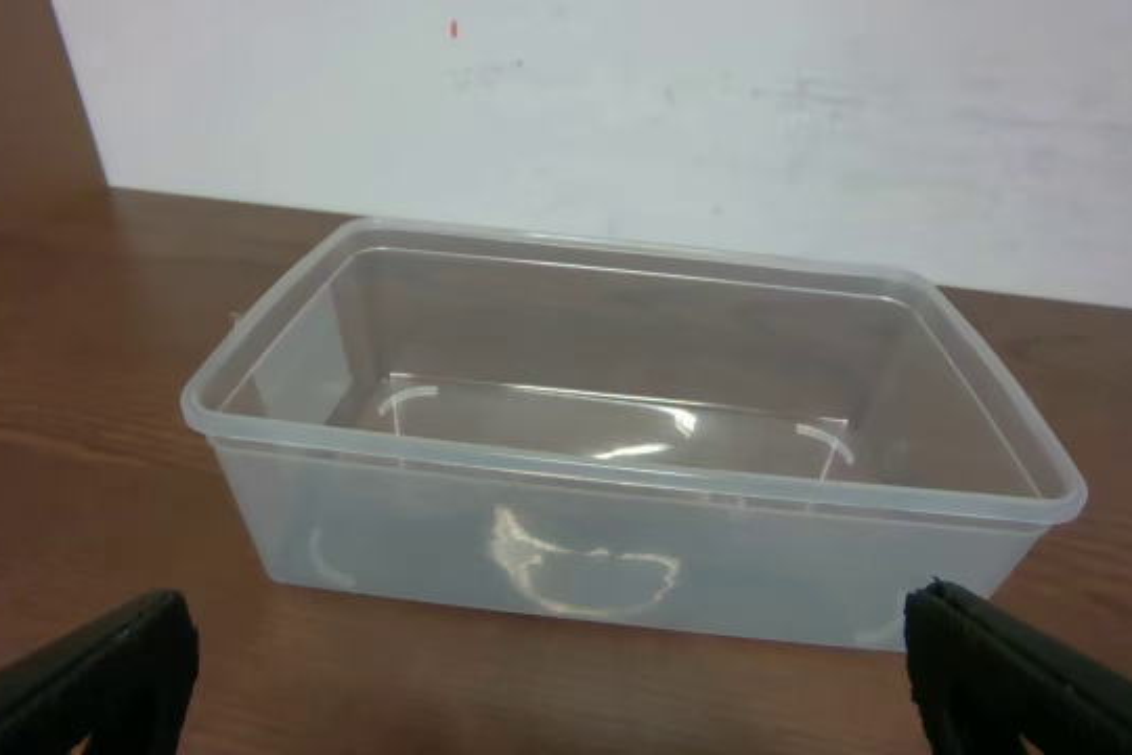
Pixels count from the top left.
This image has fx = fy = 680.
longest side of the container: 31.2 cm
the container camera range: 39.9 cm
